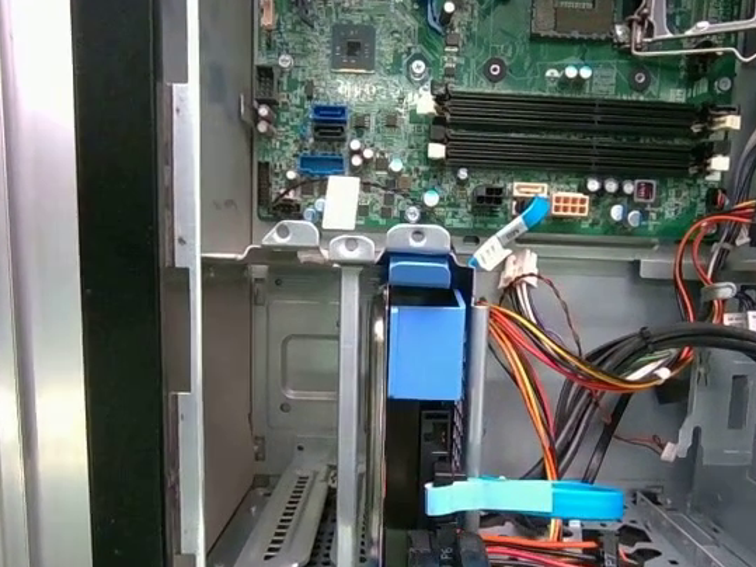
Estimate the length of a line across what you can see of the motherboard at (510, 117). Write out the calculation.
Actual size ~ 24.0 cm
Edges: (255, 117), (737, 117)
Size in the image = 737 - 255 = 482 px
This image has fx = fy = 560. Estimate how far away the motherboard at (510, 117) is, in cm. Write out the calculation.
Depth = focal length * actual size / size in the image = 560 * 24.0 / 482 = 27.9 cm
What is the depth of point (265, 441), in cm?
31.8
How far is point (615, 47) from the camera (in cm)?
28.7
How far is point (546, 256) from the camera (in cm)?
30.8
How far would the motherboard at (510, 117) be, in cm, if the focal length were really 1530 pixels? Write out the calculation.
Depth = focal length * actual size / size in the image = 1530 * 24.0 / 482 = 76.2 cm
